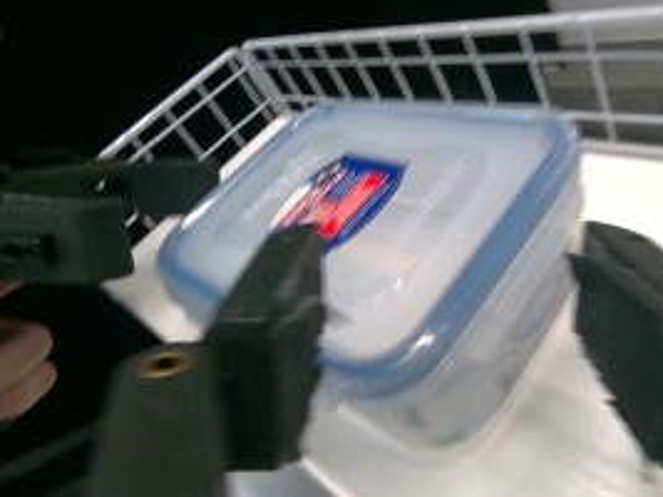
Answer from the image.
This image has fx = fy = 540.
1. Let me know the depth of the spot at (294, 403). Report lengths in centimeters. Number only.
8.1
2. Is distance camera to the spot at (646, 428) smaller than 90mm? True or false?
true
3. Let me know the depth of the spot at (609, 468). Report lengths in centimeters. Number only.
12.4
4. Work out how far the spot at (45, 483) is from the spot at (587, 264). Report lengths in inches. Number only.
3.1
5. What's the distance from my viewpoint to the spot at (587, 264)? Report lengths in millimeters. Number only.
85
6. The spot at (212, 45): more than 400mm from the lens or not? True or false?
true
